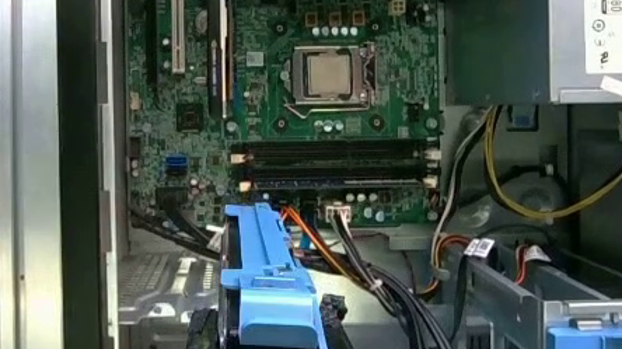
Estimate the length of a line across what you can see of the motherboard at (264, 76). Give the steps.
True span ~ 24.4 cm
Endpoints: (127, 74), (438, 79)
Apparent span = sqrt((438 - 127)**2 + (79 - 74)**2) = 311 px
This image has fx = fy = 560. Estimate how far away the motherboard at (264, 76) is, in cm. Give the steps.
Distance from the camera = focal length * true span / apparent span = 560 * 24.4 / 311 = 43.9 cm
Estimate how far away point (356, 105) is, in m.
0.431
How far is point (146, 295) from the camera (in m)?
0.335
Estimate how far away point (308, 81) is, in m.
0.428
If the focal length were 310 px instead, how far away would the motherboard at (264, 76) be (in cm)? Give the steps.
Distance from the camera = focal length * true span / apparent span = 310 * 24.4 / 311 = 24.3 cm
